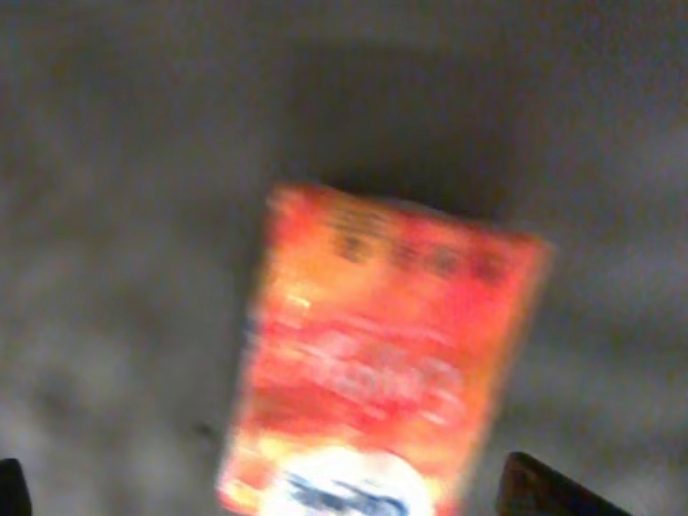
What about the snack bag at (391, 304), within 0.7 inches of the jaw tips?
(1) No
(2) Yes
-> 1
